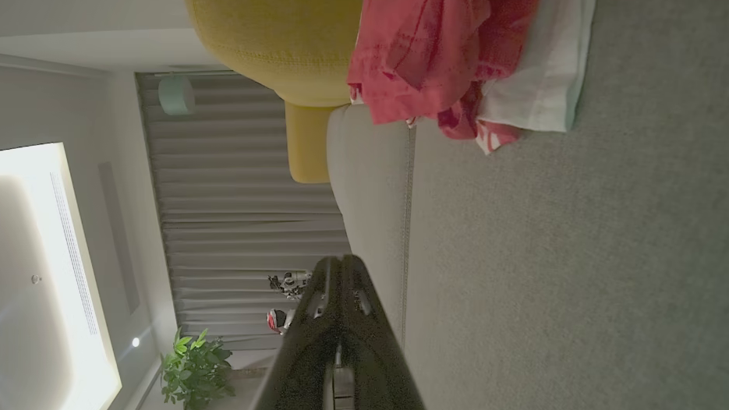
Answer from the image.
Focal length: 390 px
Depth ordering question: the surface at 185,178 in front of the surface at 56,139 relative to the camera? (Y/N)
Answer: N
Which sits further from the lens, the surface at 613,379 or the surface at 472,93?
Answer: the surface at 472,93
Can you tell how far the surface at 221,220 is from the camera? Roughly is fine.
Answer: approx. 3.9 m
